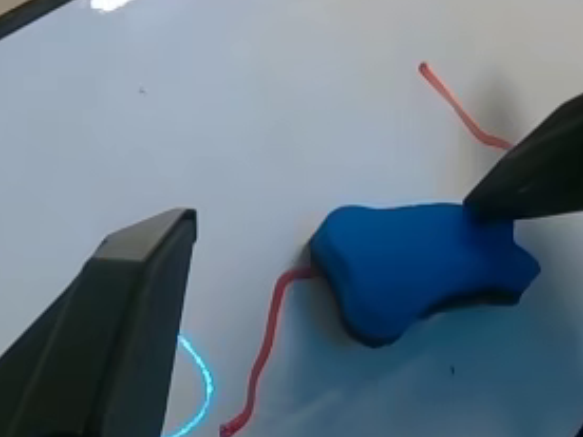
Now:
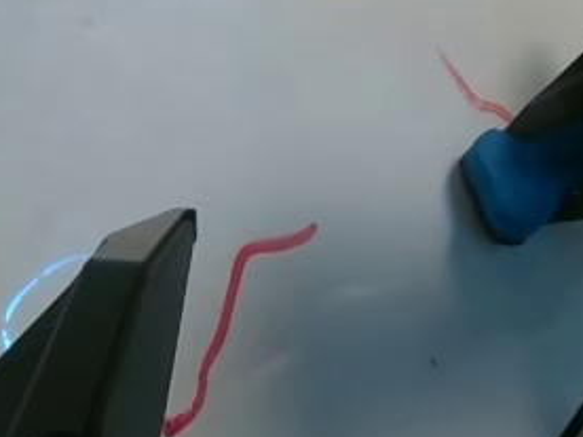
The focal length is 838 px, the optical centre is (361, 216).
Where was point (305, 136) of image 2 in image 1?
[330, 179]
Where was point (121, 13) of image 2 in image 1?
[170, 83]
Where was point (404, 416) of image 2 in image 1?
[426, 424]
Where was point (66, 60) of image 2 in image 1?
[125, 125]
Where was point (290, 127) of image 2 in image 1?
[317, 172]
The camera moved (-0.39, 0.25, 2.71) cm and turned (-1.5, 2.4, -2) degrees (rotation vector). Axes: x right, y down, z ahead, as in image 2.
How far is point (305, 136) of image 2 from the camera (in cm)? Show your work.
Same point in image 1: (330, 179)
Lens distortion: small
Corrected for the turn = (330, 179) rotated by (1.5, -2.4, 2) degrees = (296, 155)
Shift in y = 155 − 136 = 19 px
Pixels from centre = 155 − 216 = -61 px
Depth = (focal length × move down − pixels from centre × move ahead) ÷ shift = (838 × 0.25 − (-61) × 2.71) ÷ 19 = (209.5 − (-165.31)) ÷ 19 = 374.81 ÷ 19 = 19.7 cm
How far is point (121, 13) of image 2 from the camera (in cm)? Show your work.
Same point in image 1: (170, 83)
Lens distortion: small
Corrected for the turn = (170, 83) rotated by (1.5, -2.4, 2) degrees = (137, 52)
Shift in y = 52 − 13 = 39 px
Pixels from centre = 52 − 216 = -164 px
Depth = (focal length × move down − pixels from centre × move ahead) ÷ shift = (838 × 0.25 − (-164) × 2.71) ÷ 39 = (209.5 − (-444.44)) ÷ 39 = 653.94 ÷ 39 = 16.8 cm
